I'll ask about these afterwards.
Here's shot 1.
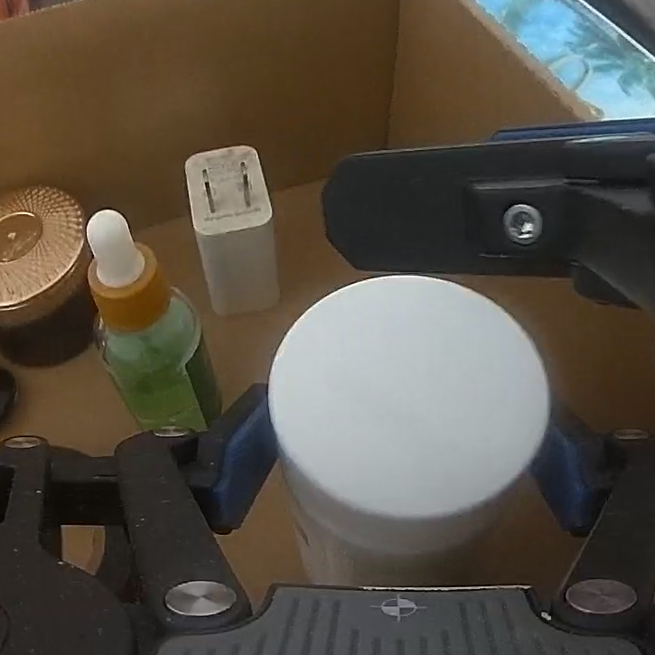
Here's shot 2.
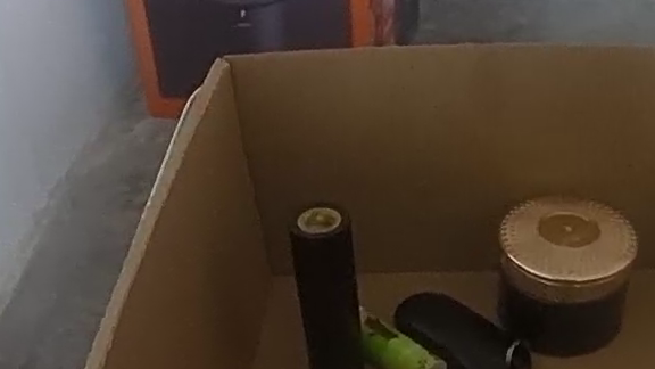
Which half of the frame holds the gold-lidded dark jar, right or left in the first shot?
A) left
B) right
A) left
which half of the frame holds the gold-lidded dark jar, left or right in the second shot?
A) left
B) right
B) right
